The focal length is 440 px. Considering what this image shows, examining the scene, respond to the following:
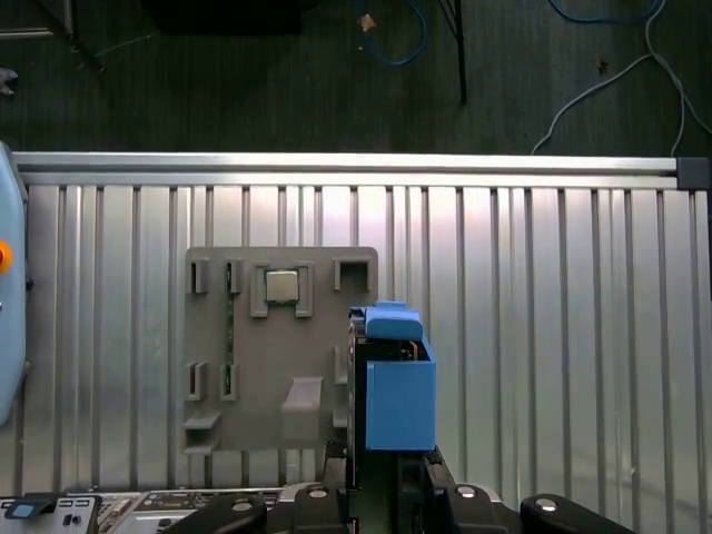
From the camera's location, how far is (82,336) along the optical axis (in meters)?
0.468

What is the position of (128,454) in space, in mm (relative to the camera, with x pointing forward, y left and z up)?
(467, 244, -195)

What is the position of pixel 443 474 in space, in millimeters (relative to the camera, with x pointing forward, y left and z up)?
(124, -25, -57)

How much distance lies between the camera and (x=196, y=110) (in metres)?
1.318

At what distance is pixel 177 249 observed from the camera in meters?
0.477

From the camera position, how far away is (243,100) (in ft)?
4.344

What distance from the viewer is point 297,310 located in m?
0.464

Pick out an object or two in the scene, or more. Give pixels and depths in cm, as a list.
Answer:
- disk (397, 391): 12.5 cm

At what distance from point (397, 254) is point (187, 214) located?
9.24 inches

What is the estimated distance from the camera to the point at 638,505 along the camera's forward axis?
49.3 centimetres

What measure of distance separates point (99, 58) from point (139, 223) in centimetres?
115.5

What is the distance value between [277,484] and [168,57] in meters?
1.319

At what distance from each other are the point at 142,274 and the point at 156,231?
0.157 feet

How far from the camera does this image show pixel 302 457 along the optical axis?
47.4cm

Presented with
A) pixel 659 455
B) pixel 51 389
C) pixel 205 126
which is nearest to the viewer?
pixel 51 389

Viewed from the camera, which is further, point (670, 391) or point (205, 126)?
point (205, 126)

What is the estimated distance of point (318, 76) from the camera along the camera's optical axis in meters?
1.335
